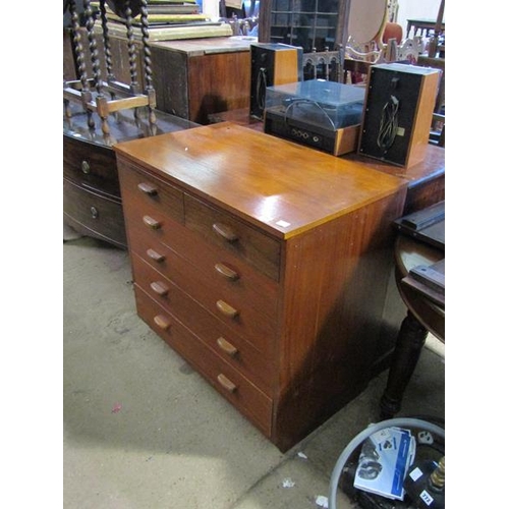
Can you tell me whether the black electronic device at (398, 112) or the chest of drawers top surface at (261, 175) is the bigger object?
chest of drawers top surface
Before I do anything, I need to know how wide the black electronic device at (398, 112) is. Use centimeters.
21
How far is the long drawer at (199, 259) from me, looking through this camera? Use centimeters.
221
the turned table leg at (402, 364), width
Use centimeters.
8
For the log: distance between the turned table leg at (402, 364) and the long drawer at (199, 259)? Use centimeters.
74
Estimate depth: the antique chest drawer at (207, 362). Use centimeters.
243
